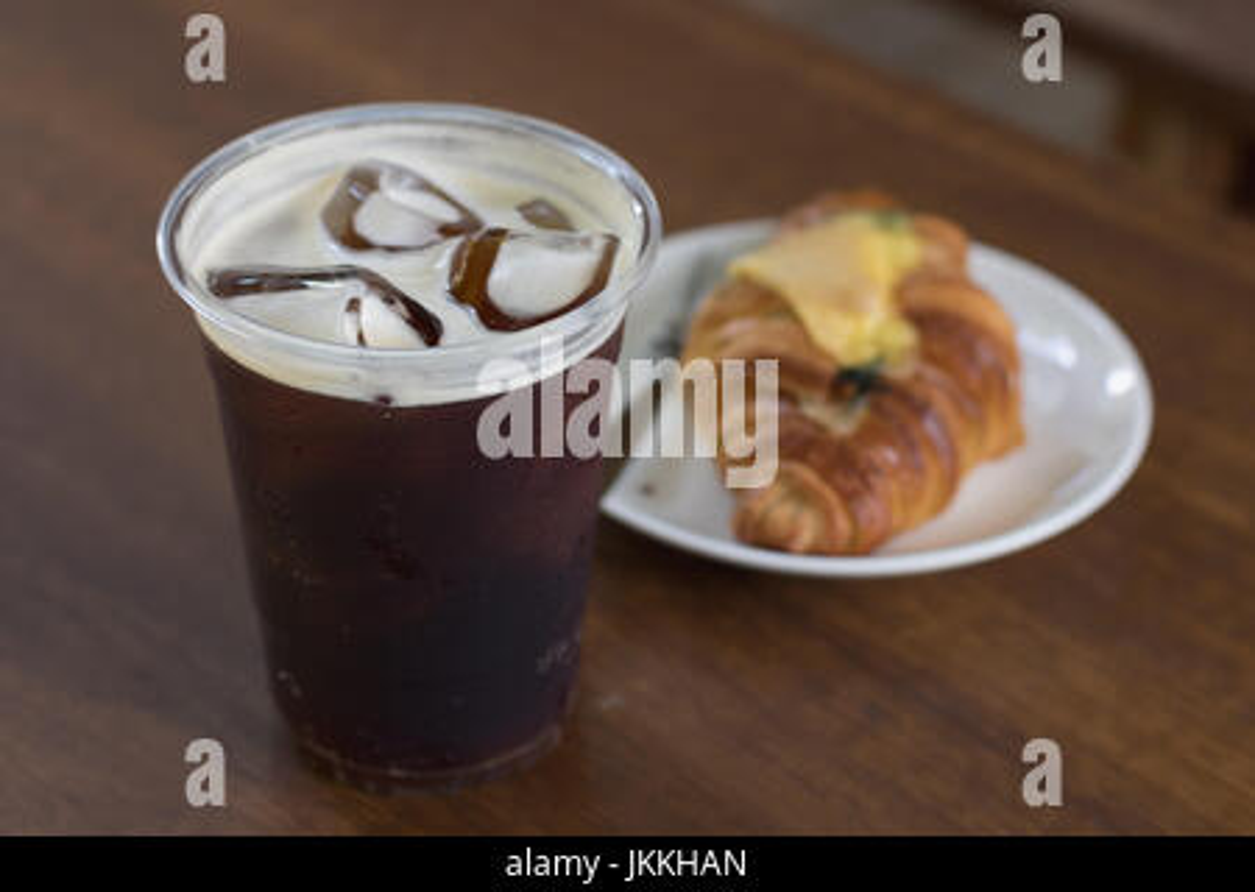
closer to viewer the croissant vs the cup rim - The cup rim.
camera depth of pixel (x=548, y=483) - 52.2 centimetres.
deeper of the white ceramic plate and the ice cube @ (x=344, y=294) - The white ceramic plate.
